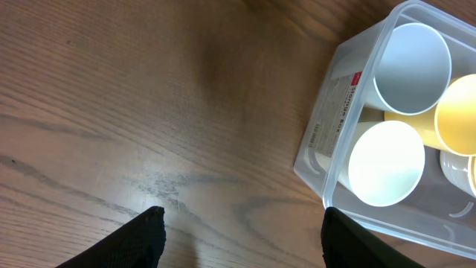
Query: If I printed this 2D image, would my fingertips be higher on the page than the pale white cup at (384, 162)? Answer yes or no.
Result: No.
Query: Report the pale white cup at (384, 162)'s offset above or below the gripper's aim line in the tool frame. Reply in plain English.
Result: In gripper coordinates, the vertical correction needed to align with the pale white cup at (384, 162) is 1.8 inches down.
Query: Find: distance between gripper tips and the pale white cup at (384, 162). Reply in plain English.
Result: From the fingertips, the distance to the pale white cup at (384, 162) comes to 7.0 inches.
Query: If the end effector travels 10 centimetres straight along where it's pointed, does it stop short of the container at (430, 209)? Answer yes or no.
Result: Yes
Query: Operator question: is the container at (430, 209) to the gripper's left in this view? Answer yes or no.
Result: No
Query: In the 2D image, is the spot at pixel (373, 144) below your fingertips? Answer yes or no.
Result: No.
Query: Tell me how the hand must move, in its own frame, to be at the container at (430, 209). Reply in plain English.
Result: The fingertips will meet the container at (430, 209) after a gripper-frame move of 10.5 inches right, 6.6 inches down and 7.3 inches forward.
